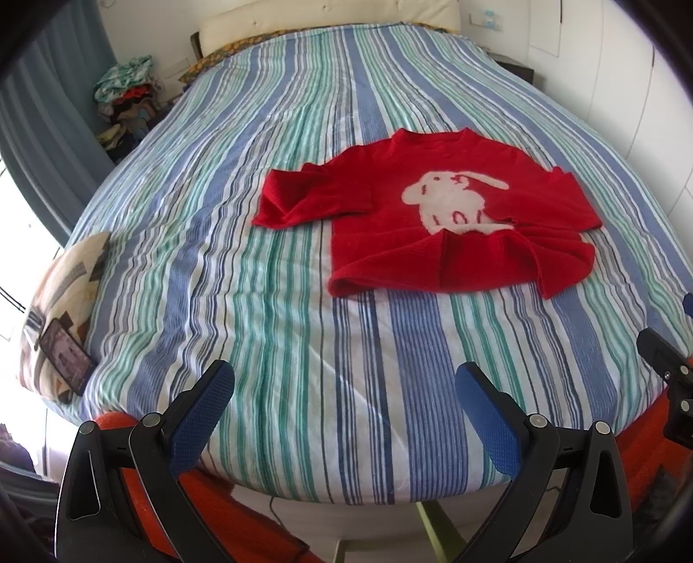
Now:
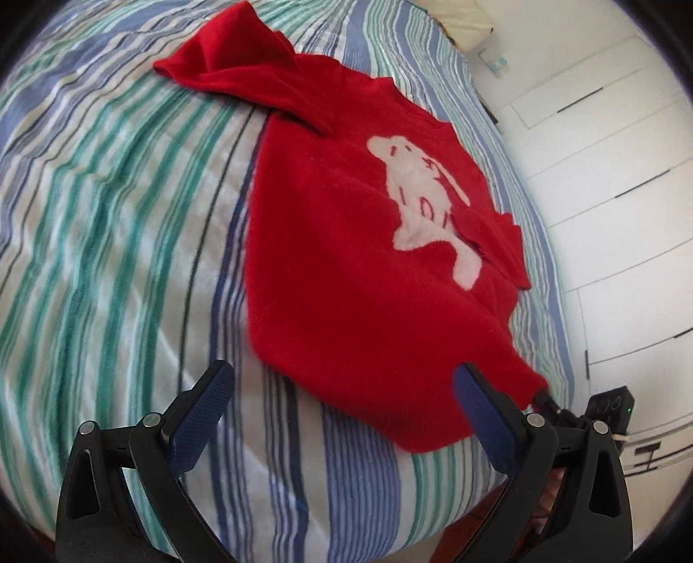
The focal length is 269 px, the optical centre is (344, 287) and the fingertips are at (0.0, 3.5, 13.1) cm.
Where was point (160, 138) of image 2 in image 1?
[281, 263]
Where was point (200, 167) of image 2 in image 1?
[307, 269]
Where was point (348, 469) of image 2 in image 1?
[418, 399]
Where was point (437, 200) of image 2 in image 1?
[469, 206]
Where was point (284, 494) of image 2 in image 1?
[376, 414]
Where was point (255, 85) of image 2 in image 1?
[313, 209]
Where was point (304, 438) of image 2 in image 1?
[387, 382]
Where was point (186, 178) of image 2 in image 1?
[302, 277]
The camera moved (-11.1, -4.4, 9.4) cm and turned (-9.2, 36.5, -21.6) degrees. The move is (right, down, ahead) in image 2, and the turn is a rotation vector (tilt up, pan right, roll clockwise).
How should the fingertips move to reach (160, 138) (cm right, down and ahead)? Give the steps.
Same point in image 1: (281, 263)
Lens distortion: too large to triangulate
Estimated depth ≈ 11.4 cm
Right of the camera ≈ -11.0 cm
Down from the camera ≈ -9.0 cm
Offset = (right, down, depth) - fingertips = (-11.0, -9.0, 11.4) - (0.0, 3.5, 13.1) = (-11.0, -12.5, -1.7) cm
Would closing now pinch that exact spot? no
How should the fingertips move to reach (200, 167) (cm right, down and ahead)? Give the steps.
Same point in image 1: (307, 269)
Lens distortion: too large to triangulate
Estimated depth ≈ 12.7 cm
Right of the camera ≈ -8.3 cm
Down from the camera ≈ -6.9 cm
Offset = (right, down, depth) - fingertips = (-8.3, -6.9, 12.7) - (0.0, 3.5, 13.1) = (-8.3, -10.4, -0.4) cm
Would closing now pinch that exact spot? no
